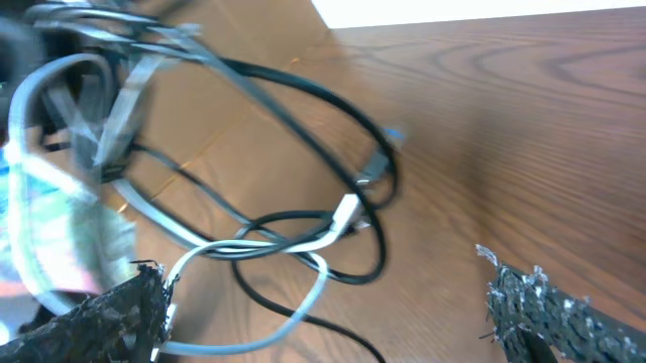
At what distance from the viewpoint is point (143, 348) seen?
0.087 m

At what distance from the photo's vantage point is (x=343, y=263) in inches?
15.39

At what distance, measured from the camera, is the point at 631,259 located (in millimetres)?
238

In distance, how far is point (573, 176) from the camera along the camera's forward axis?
299mm

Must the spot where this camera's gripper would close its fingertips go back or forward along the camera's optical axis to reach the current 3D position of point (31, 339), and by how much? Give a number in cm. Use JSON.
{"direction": "back", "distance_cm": 3.3}

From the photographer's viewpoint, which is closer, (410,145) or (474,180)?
(474,180)

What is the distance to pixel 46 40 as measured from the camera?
0.156 metres

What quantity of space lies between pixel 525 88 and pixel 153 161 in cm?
88.1

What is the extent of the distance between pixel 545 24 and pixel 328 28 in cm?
65.9

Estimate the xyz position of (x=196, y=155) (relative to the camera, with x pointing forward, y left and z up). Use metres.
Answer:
(0.953, 0.360, 0.069)

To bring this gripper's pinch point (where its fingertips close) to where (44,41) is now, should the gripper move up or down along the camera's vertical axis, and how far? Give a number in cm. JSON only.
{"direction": "up", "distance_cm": 10.1}

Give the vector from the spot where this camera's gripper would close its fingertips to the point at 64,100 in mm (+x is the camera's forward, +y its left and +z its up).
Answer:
(88, 144, 80)

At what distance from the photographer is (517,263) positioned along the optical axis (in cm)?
28.1

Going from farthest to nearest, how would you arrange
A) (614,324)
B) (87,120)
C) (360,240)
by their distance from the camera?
(360,240) > (87,120) > (614,324)

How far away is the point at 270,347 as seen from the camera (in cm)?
37.5

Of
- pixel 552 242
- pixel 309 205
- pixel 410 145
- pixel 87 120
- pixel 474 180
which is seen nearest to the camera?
pixel 87 120

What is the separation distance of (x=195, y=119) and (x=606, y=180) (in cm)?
89.0

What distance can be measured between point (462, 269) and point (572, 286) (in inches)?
3.25

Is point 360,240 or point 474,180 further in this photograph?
point 360,240

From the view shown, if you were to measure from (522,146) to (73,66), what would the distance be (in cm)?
39.2

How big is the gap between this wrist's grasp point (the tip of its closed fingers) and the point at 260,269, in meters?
0.397

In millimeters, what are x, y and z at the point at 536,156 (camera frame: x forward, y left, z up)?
(333, -222, 23)

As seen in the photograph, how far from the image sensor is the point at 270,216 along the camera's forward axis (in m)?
0.539

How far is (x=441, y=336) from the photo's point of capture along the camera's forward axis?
279mm

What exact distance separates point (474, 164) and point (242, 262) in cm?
35.5

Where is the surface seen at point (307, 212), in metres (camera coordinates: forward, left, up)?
(0.491, 0.019, -0.049)
